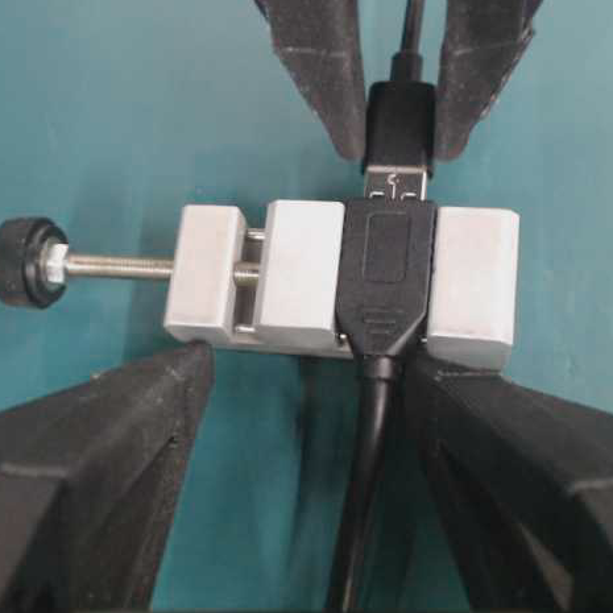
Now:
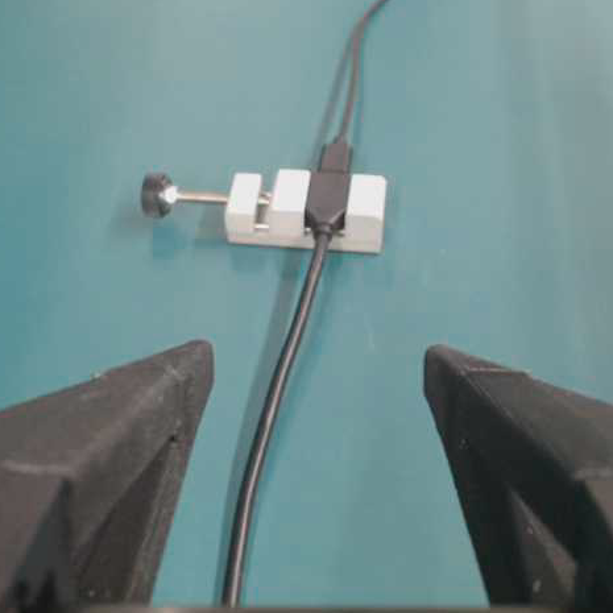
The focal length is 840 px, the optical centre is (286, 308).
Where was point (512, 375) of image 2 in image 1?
on the gripper
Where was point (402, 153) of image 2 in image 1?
out of view
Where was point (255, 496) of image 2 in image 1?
out of view
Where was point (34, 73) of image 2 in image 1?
out of view
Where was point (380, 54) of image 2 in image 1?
out of view
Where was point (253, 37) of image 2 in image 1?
out of view
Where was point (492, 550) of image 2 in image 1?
on the gripper
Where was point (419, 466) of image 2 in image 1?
out of view
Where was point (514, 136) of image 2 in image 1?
out of view
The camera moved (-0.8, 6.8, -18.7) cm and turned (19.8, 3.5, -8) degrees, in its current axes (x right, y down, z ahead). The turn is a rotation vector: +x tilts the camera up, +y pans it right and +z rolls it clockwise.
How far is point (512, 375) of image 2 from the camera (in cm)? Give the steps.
Same point in image 1: it moves with the camera, so can't triangulate
Estimated depth ~ 13.4 cm
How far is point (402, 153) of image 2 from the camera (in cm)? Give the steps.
Same point in image 1: out of view, so can't triangulate
Estimated depth ~ 40.5 cm
